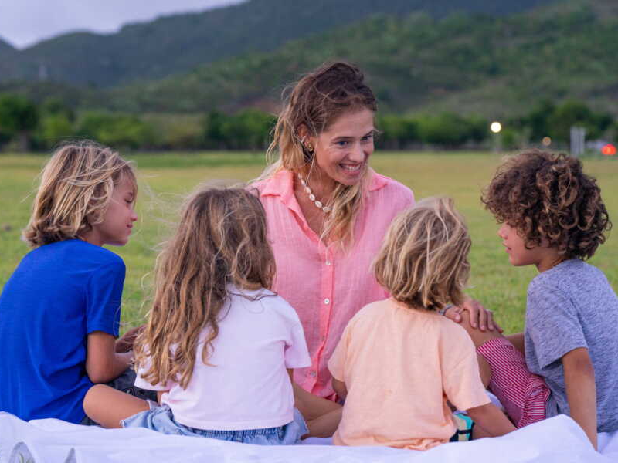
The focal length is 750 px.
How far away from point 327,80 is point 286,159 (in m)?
0.49

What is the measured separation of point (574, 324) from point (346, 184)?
1357 mm

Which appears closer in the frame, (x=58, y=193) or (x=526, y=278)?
(x=58, y=193)

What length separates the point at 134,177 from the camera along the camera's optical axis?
11.1 feet

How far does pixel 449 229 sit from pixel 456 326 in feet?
1.19

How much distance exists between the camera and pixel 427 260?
2679 mm

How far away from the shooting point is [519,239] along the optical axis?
3.19 meters

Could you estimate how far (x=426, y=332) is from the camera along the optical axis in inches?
108

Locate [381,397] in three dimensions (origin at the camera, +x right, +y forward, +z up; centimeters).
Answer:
(27, 277, -61)

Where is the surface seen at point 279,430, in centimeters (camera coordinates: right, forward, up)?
(-11, 289, -77)

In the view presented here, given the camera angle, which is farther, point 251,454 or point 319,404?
point 319,404

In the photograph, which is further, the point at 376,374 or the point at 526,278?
the point at 526,278

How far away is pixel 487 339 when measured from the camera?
10.9 ft

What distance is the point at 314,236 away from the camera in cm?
379

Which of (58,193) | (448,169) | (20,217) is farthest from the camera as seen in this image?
(448,169)

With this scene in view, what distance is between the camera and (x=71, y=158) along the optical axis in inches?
127

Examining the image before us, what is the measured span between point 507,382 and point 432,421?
1.95ft

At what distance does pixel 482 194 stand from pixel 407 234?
0.86 meters

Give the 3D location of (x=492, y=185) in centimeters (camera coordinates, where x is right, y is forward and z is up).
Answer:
(81, 331, 20)

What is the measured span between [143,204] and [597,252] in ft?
29.6

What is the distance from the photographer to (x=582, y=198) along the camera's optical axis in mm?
3052

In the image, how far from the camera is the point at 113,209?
3.27 metres

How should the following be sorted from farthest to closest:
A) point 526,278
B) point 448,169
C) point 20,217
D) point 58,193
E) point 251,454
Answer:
point 448,169
point 20,217
point 526,278
point 58,193
point 251,454
